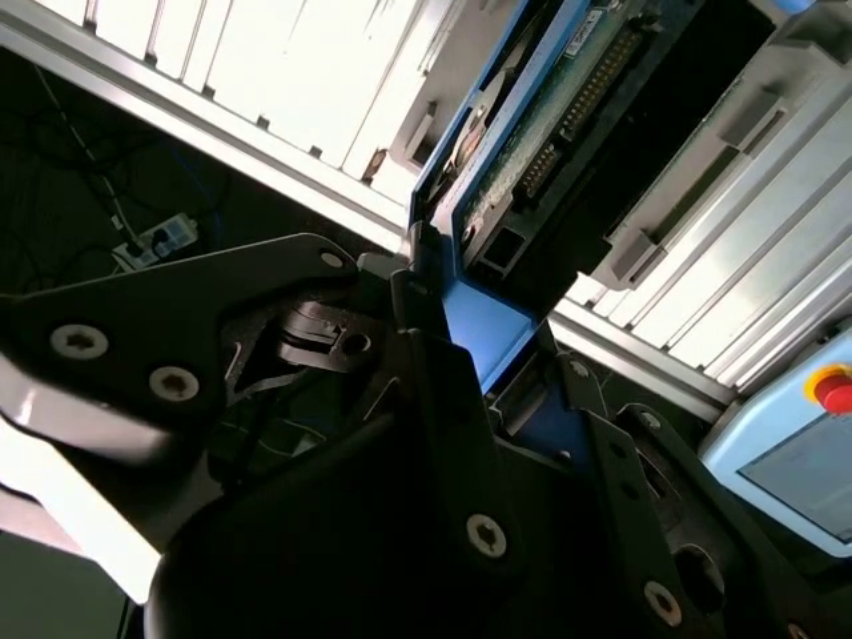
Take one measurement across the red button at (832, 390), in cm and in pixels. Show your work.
Real size ≈ 2.8 cm
Endpoints: (832, 376), (832, 413)
Size in the image = 413 - 376 = 37 px
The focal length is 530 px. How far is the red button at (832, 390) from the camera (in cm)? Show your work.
Distance from the camera = focal length · real size / size in the image = 530 · 2.8 / 37 = 40.1 cm
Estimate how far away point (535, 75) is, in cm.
14.0
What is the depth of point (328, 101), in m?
0.347
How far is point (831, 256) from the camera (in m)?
0.385
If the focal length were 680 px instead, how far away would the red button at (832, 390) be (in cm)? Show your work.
Distance from the camera = focal length · real size / size in the image = 680 · 2.8 / 37 = 51.5 cm
